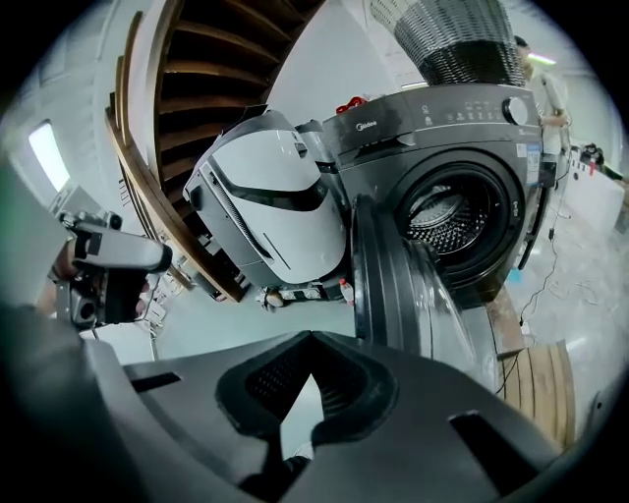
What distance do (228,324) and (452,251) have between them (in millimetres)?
1708

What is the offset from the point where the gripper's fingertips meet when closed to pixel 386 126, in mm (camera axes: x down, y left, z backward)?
(-335, -164, -138)

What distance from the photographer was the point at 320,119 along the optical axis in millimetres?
1257

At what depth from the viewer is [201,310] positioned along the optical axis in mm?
1586

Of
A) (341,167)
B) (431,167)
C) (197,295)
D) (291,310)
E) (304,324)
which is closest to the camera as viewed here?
(431,167)

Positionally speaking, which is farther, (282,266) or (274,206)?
(282,266)

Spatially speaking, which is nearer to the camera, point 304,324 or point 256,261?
point 256,261

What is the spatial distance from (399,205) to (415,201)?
0.144 feet

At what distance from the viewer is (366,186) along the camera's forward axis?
0.358 m

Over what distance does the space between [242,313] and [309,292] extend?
0.783 metres

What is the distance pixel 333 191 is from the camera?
46.61 inches

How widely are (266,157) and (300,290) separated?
0.757 m

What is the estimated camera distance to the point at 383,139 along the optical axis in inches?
10.46

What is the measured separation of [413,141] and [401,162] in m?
0.054

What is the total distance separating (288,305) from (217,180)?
92.7cm

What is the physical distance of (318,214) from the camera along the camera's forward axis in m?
0.681

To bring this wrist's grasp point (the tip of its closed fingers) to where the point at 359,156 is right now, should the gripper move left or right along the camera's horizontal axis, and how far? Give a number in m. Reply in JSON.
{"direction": "right", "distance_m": 0.115}

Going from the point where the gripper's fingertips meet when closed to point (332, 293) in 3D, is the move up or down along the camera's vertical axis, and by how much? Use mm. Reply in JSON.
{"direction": "down", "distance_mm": 167}

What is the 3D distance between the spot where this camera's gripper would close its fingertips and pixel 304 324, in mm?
909

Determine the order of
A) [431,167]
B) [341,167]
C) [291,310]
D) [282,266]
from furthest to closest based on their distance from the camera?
[291,310] > [282,266] > [341,167] > [431,167]

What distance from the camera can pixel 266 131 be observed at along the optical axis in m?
0.465

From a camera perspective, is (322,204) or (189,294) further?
(189,294)

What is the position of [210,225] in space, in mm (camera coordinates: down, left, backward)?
(-165, 584, -723)

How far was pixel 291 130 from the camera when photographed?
0.591m

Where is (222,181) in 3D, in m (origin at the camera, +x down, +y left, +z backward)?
(-0.317, 0.396, -0.537)

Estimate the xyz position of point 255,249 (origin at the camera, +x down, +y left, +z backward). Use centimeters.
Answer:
(-3.0, 30.8, -72.9)

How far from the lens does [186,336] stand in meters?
1.353
